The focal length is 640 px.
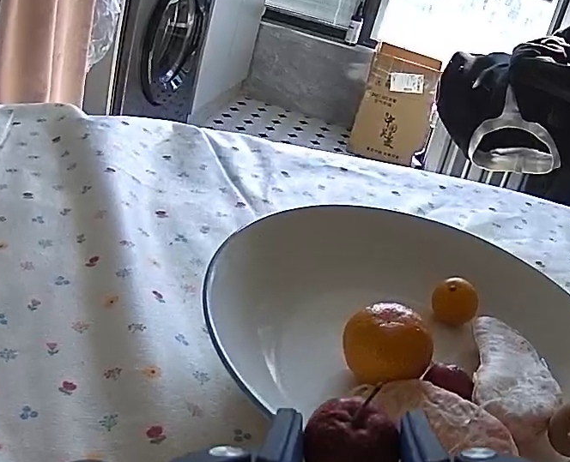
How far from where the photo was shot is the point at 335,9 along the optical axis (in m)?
2.77

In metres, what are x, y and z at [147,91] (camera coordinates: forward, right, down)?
(1.802, -0.404, -0.407)

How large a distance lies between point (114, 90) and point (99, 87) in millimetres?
85

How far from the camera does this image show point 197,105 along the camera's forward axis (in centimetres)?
231.7

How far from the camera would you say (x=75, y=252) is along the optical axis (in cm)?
32.4

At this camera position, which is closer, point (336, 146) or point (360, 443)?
point (360, 443)

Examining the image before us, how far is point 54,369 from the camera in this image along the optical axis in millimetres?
250

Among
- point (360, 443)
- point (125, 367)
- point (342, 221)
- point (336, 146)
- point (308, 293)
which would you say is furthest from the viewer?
point (336, 146)

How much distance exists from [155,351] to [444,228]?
181 mm

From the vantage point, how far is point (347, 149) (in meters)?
2.55

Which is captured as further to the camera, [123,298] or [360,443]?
[123,298]

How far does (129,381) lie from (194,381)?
28mm

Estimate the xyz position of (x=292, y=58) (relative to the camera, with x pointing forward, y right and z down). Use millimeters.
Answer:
(2785, 23, -770)

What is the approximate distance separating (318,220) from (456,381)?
0.390 ft

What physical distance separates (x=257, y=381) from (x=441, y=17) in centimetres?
274.8

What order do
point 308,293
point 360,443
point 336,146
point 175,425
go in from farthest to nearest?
point 336,146, point 308,293, point 175,425, point 360,443

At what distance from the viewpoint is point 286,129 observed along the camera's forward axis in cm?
263.8

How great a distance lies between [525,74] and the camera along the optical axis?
1.16 meters

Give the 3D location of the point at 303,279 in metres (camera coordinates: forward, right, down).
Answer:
(0.317, 0.009, 0.024)

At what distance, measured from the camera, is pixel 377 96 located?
2438 mm

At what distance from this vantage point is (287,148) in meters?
0.51

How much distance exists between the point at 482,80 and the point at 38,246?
1058 mm

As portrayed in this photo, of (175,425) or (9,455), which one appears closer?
(9,455)
